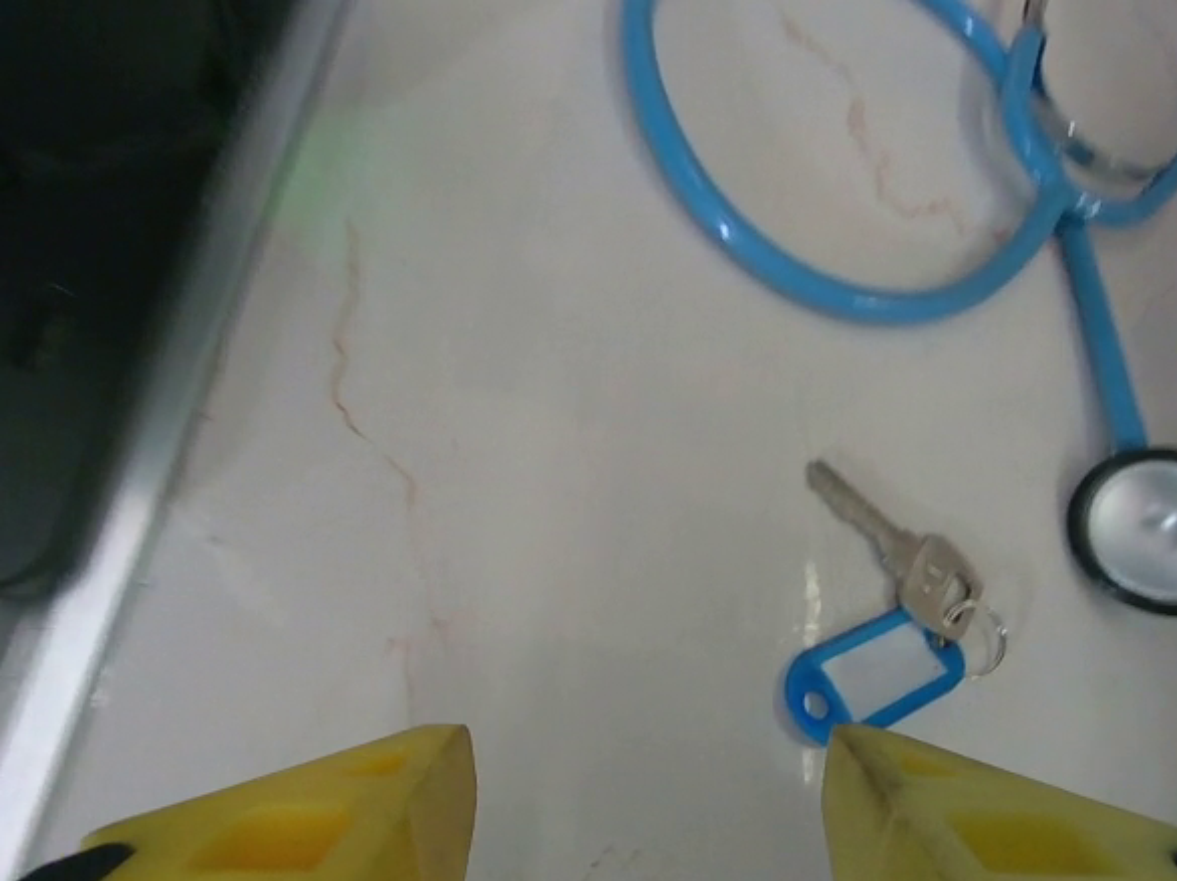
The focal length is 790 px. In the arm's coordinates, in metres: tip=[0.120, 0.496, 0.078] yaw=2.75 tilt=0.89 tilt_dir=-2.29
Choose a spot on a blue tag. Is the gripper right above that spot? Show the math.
Blue tag: pixel (884, 638)
Where the gripper would land: (530, 770)
Offset right in the picture: about 0.080 m
Offset up in the picture: about 0.030 m
Picture right, in the arm's axes = (cos(yaw), sin(yaw)) = (cos(2.75), sin(2.75)) = (-0.924, 0.382)
Picture up, in the arm's axes = (-sin(yaw), cos(yaw)) = (-0.382, -0.924)
Move = offset right * picture right + offset up * picture up = 0.080 * (-0.924, 0.382) + 0.030 * (-0.382, -0.924) = (-0.085, 0.003) m
Goal = tip + move = (0.120, 0.496) + (-0.085, 0.003) = (0.035, 0.499) m
Length of the move = sqrt((-0.085)^2 + 0.003^2) = 0.085 m
Lined up (within 0.02 m)? 0.085 >= 0.02, so no
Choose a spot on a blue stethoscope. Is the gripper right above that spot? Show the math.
Blue stethoscope: pixel (886, 304)
Where the gripper would land: (530, 770)
Offset right in the picture: about 0.085 m
Offset up in the picture: about 0.115 m
Picture right, in the arm's axes = (cos(yaw), sin(yaw)) = (cos(2.75), sin(2.75)) = (-0.924, 0.382)
Picture up, in the arm's axes = (-sin(yaw), cos(yaw)) = (-0.382, -0.924)
Move = offset right * picture right + offset up * picture up = 0.085 * (-0.924, 0.382) + 0.115 * (-0.382, -0.924) = (-0.122, -0.074) m
Goal = tip + move = (0.120, 0.496) + (-0.122, -0.074) = (-0.002, 0.422) m
Length of the move = sqrt((-0.122)^2 + (-0.074)^2) = 0.143 m
Lined up (within 0.02 m)? 0.143 >= 0.02, so no
